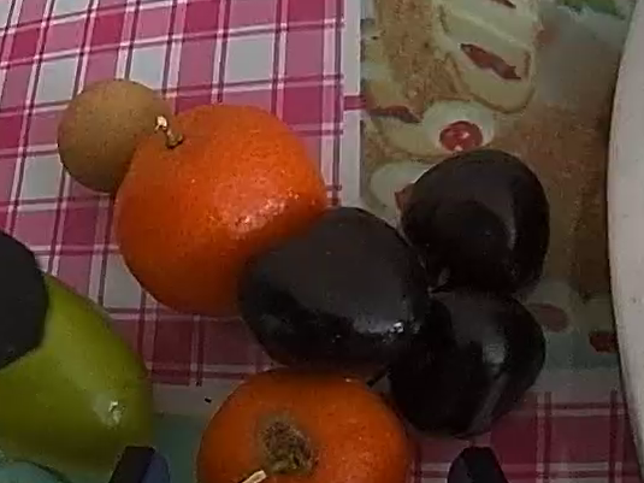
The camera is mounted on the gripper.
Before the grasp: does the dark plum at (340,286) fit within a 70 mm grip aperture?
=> yep
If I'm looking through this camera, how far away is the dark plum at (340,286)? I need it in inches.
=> 4.5
